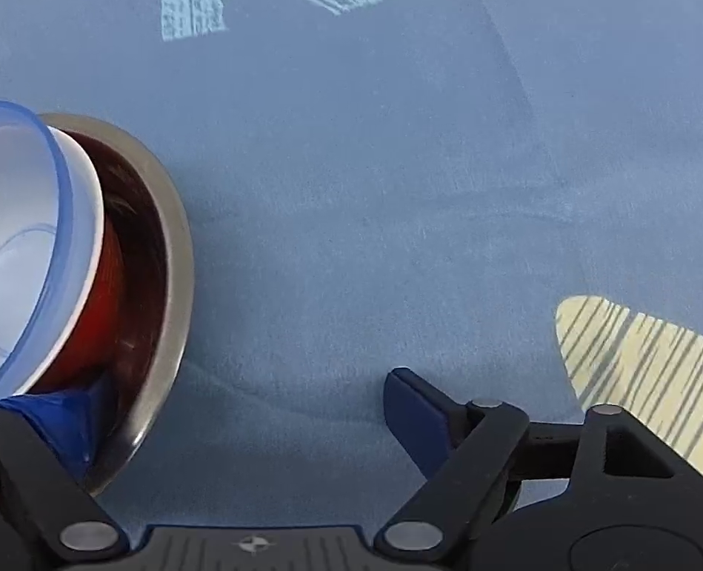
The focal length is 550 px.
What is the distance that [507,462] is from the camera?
7.9 cm

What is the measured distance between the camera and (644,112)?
8.17 inches

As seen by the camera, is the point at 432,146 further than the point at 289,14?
No

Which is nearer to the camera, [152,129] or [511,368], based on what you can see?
[511,368]

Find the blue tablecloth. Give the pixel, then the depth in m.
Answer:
(404, 127), 0.211 m

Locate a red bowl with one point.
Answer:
(101, 306)

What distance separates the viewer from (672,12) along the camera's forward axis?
232 mm

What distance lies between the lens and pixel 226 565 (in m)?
0.053

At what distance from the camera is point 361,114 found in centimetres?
21.5

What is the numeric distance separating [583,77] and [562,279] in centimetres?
9.8

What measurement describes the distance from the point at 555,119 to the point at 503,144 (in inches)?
1.09

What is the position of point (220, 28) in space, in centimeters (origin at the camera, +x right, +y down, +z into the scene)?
(-6.1, -12.6, 24.5)

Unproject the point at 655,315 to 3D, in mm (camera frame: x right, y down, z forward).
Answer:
(108, 12, 174)

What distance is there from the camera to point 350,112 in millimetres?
216

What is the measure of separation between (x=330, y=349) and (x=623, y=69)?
0.181 meters

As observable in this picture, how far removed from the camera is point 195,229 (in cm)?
19.9

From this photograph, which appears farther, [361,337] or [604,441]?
[361,337]

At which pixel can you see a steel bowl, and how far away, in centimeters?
(175, 246), 13.0 centimeters

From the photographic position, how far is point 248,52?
0.772 feet

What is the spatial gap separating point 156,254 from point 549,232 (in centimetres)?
13.3
